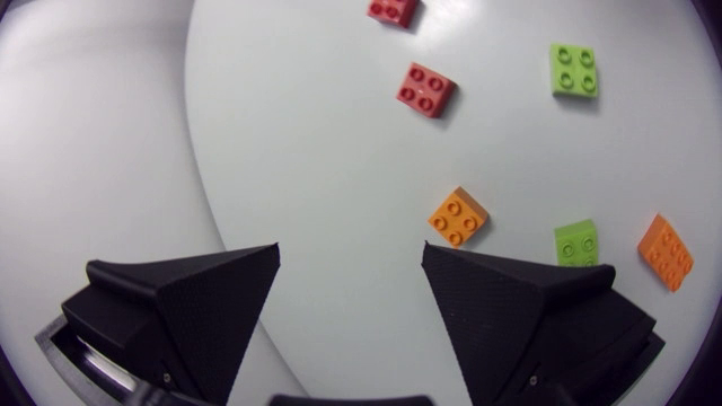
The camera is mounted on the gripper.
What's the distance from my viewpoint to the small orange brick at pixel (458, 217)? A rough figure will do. 17 centimetres
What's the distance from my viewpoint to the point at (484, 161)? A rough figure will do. 16 centimetres
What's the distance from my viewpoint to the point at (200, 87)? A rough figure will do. 46 centimetres
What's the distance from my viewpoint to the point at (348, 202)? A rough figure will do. 25 centimetres
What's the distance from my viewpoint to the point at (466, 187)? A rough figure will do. 18 centimetres
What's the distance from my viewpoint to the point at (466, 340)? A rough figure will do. 7 centimetres
